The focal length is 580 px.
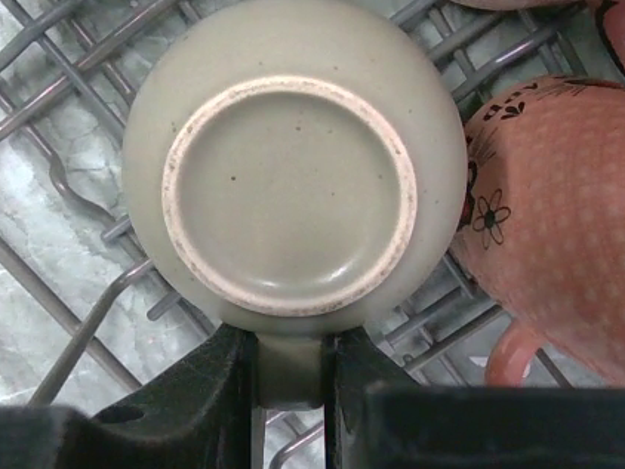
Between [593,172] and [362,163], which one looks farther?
[593,172]

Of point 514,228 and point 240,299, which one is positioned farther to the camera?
point 514,228

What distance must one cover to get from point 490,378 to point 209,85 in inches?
5.29

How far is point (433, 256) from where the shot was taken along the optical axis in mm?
104

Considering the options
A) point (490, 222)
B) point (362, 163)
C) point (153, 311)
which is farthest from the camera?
point (153, 311)

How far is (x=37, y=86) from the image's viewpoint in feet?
0.567

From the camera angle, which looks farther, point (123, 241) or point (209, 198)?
point (123, 241)

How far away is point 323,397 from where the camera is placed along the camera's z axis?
11.1 centimetres

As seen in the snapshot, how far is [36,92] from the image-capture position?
17.3 centimetres

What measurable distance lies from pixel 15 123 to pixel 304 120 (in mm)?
122

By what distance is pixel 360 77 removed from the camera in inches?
3.54

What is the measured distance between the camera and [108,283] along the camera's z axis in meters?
0.194

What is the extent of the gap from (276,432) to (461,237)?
4.07 inches

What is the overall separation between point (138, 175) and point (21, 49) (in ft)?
0.289

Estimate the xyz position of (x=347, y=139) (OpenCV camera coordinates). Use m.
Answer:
(0.005, -0.014, 0.089)

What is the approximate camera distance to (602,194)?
11.5 centimetres

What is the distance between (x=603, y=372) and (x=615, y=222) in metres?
0.032

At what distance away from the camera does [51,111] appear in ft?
0.575

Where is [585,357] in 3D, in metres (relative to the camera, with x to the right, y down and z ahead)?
(0.058, 0.026, 0.121)

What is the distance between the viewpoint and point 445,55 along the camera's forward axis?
0.574ft

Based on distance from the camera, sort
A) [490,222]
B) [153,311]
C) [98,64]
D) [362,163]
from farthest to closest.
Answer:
[153,311]
[98,64]
[490,222]
[362,163]

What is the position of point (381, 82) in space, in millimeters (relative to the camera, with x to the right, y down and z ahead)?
(11, -24, 91)

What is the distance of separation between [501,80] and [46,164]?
0.468ft
